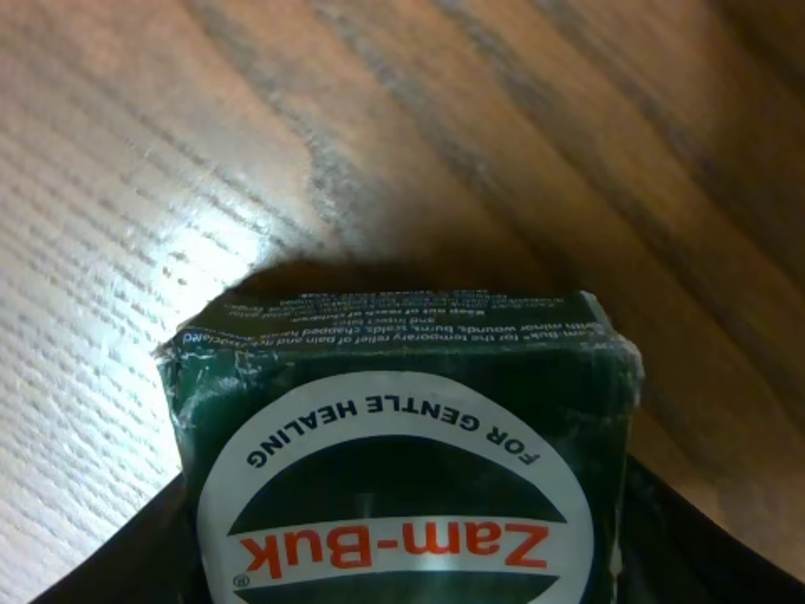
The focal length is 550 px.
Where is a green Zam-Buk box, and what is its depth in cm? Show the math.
Pixel: (401, 420)
Opposite edges: (180, 447), (624, 447)
Apparent size = 624 - 180 = 444 px
True size ≈ 5.4 cm
Distance = focal length × true size / apparent size = 550 × 5.4 / 444 = 6.7 cm
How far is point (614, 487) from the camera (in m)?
0.07
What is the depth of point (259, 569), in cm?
6.8
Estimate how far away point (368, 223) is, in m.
0.09
